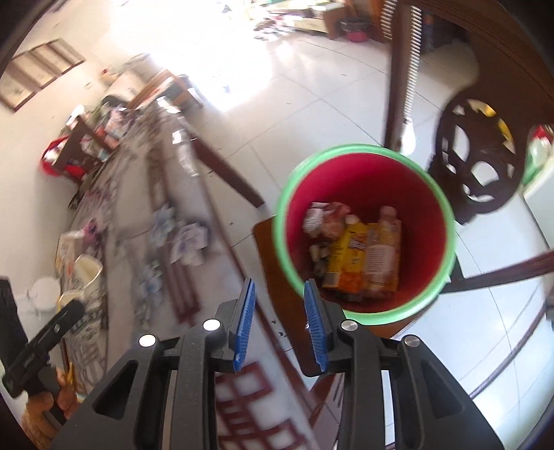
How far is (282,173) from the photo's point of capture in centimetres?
114.4

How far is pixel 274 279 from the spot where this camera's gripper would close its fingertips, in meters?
0.402

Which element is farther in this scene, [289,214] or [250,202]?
[250,202]

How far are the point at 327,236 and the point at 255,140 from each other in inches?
45.52

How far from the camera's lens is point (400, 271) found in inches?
14.33

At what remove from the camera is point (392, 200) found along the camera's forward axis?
351 millimetres

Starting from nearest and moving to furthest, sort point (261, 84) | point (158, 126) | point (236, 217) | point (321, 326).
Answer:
point (321, 326) < point (158, 126) < point (236, 217) < point (261, 84)

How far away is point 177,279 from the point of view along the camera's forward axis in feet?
0.760

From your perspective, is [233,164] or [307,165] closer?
[307,165]

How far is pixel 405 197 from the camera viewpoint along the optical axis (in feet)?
1.031

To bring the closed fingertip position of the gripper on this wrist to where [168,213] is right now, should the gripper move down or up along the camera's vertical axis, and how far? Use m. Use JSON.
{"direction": "up", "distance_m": 0.065}

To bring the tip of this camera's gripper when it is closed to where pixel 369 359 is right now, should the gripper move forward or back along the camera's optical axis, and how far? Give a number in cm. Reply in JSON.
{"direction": "back", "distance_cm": 7.4}

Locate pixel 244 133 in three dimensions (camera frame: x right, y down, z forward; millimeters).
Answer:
(-231, -709, 1375)

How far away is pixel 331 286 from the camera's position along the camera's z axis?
0.342 meters

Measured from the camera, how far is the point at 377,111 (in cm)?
104.1

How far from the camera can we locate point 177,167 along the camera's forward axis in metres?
0.311

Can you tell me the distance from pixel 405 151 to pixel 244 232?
2.879 ft

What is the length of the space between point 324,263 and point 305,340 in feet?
0.685

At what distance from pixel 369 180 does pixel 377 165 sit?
39 mm

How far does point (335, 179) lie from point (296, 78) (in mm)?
1603

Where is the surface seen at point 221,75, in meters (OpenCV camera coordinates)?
(-0.621, -1.739, 1.805)

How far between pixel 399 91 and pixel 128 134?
2.350 feet

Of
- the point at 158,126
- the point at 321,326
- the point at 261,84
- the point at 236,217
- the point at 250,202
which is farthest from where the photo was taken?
the point at 261,84

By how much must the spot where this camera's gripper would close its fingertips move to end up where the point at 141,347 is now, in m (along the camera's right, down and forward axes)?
(-0.049, 0.004, -0.073)

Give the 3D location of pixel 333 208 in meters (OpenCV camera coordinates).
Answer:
(0.094, -0.042, 0.349)

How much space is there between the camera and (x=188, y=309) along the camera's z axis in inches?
8.41
